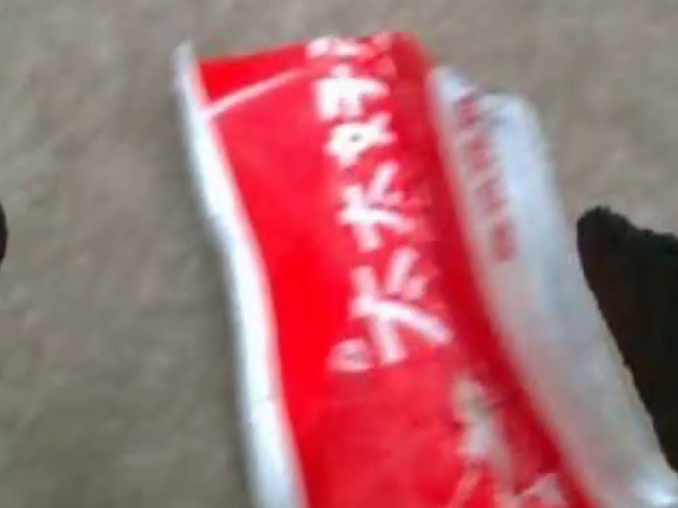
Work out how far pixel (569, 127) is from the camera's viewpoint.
Roughly 10.0 inches from the viewpoint.
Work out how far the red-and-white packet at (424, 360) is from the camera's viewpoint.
Roughly 7.2 inches from the viewpoint.
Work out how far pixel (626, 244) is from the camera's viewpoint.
Roughly 4.6 inches from the viewpoint.
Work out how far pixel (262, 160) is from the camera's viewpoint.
Roughly 7.5 inches from the viewpoint.
